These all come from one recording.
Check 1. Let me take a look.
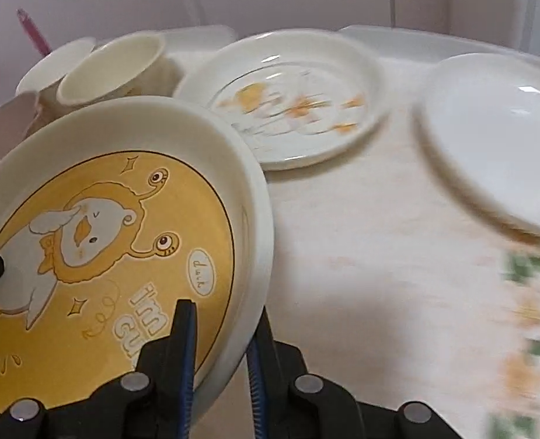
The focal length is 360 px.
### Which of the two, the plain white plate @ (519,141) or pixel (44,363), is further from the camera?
the plain white plate @ (519,141)

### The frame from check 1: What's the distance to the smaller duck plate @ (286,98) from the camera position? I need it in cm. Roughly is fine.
roughly 28 cm

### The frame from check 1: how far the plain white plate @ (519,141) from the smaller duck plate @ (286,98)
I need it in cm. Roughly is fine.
roughly 19 cm

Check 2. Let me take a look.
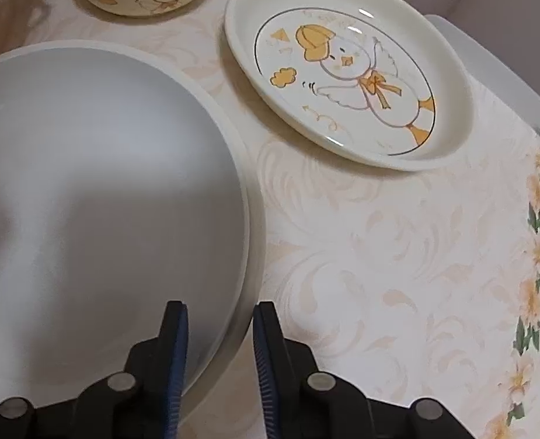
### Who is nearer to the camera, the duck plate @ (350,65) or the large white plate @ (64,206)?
the large white plate

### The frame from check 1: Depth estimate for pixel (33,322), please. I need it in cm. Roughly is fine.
roughly 14 cm

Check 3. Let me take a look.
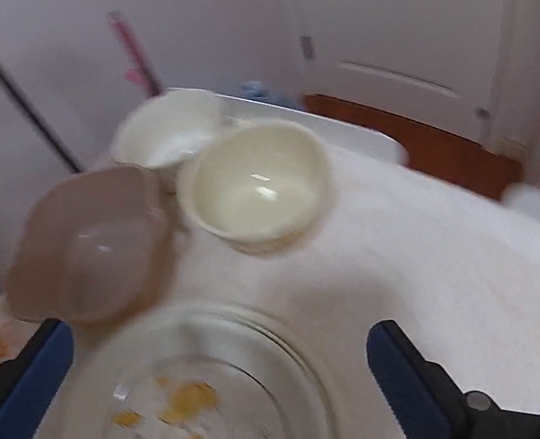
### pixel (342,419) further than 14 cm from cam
yes

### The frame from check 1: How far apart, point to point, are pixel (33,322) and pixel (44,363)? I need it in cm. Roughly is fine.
roughly 2 cm

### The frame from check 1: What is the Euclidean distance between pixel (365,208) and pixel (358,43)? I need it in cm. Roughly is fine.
roughly 15 cm

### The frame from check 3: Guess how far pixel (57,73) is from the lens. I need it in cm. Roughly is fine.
roughly 60 cm

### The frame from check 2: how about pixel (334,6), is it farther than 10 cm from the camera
yes

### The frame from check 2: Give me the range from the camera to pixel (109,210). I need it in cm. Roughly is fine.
roughly 14 cm

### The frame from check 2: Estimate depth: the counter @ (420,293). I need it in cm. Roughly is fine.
roughly 17 cm

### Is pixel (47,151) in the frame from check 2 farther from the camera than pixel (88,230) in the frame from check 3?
no

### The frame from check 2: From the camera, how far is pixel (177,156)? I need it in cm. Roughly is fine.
roughly 15 cm

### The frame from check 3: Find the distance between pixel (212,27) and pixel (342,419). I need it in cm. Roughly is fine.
roughly 102 cm

